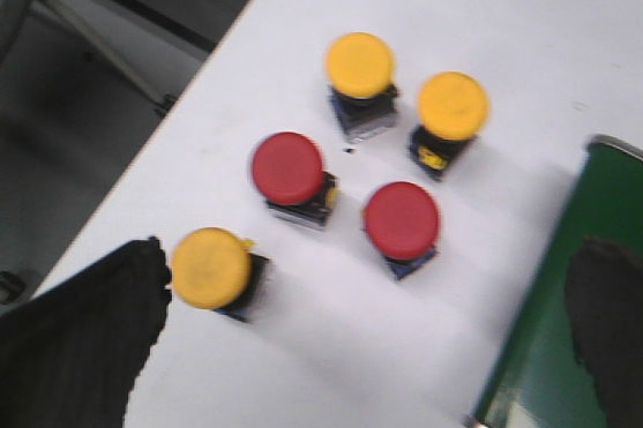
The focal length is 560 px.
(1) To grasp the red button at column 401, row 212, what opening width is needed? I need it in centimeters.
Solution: Roughly 3.6 centimeters
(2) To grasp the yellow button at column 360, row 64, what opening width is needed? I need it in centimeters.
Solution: Roughly 3.6 centimeters
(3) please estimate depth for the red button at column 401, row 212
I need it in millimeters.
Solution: Roughly 274 millimeters
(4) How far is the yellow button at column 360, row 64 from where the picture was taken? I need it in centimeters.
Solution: Roughly 30.2 centimeters
